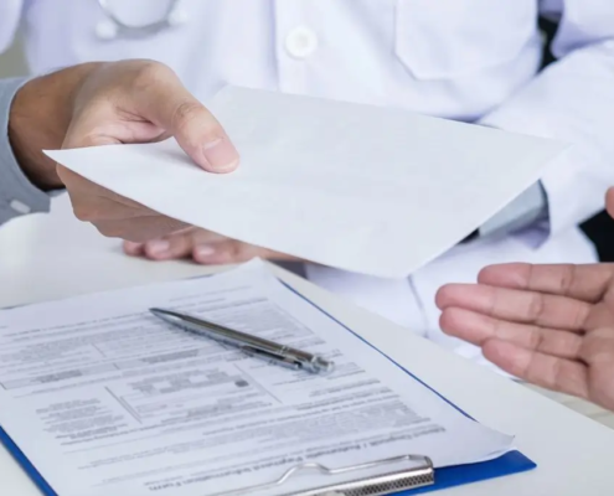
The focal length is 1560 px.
- What's the overall length of the silver pen at 248,341, in centimetres? Tell me briefly.
- About 13.0cm.
- Determine the physical width of the silver pen at 248,341. Report lengths in centimetres. Tell me briefly.
- The silver pen at 248,341: about 1.2cm.
- What's the actual width across the pen clip at 273,357, in centimetres? Answer in a sentence.
- That'd be about 0.5cm.
- How long is the pen clip at 273,357, as best you can tell, in centimetres? Answer in a sentence.
- I'd guess 4.3cm.
- From this vantage point, how far off is the pen clip at 273,357, in centimetres? Answer in a sentence.
- It's roughly 104.1cm from the lens.
